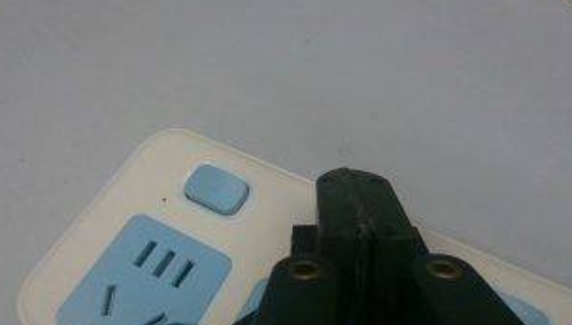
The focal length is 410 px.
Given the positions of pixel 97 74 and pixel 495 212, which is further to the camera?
pixel 97 74

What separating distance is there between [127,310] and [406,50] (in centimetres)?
15.7

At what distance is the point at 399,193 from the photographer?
0.148 m

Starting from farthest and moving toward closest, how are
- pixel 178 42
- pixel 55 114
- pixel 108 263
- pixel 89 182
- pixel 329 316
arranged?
1. pixel 178 42
2. pixel 55 114
3. pixel 89 182
4. pixel 108 263
5. pixel 329 316

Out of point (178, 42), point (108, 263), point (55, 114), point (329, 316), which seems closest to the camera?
point (329, 316)

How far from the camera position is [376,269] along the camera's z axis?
0.074 m

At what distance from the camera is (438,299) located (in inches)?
2.43

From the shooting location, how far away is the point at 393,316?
75 millimetres

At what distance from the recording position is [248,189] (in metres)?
0.120

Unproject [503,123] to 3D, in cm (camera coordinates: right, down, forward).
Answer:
(8.9, -1.6, 16.3)

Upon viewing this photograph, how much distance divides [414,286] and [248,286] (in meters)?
0.049

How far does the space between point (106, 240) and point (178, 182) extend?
0.025 m

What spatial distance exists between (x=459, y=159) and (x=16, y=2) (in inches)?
9.32

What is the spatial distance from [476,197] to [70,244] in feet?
0.434

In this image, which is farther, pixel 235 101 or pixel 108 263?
pixel 235 101

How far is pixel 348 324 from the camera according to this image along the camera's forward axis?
78mm

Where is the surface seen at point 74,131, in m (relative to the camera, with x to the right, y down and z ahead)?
(-0.087, -0.013, 0.176)

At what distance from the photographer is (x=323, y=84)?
0.181 meters

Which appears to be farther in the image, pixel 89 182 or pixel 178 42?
pixel 178 42

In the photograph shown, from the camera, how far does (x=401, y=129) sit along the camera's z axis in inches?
6.48

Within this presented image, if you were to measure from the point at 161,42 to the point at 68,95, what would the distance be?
4.8 cm

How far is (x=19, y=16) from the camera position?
0.222m

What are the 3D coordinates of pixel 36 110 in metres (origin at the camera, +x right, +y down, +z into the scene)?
(-0.107, -0.022, 0.184)
